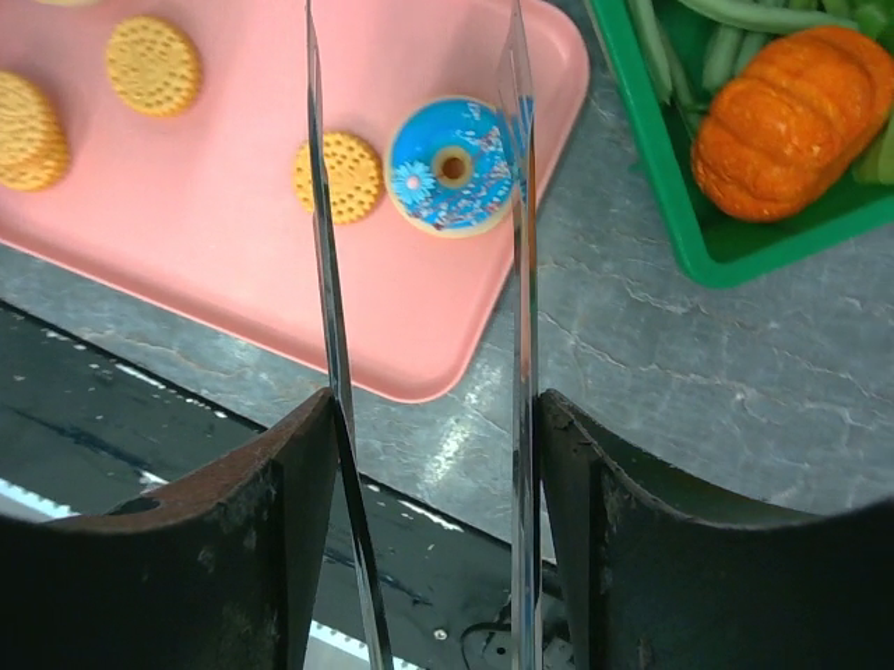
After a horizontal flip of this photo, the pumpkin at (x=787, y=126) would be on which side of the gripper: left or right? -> left
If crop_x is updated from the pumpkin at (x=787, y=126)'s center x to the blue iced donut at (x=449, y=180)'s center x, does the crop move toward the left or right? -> left
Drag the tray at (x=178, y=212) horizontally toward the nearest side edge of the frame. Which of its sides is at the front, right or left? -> left
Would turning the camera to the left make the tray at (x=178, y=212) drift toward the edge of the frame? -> no
